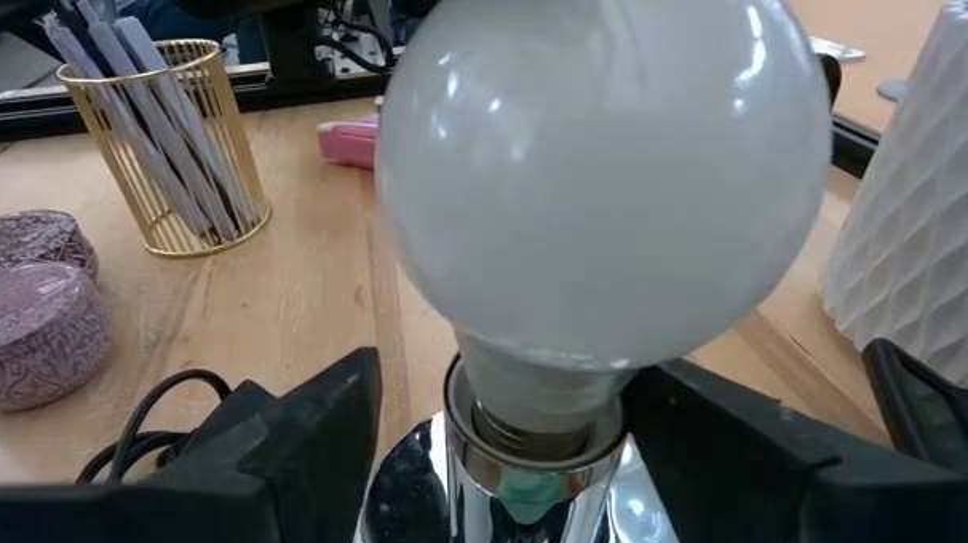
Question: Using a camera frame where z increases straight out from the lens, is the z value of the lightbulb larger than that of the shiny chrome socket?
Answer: no

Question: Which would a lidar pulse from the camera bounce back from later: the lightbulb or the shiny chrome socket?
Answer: the shiny chrome socket

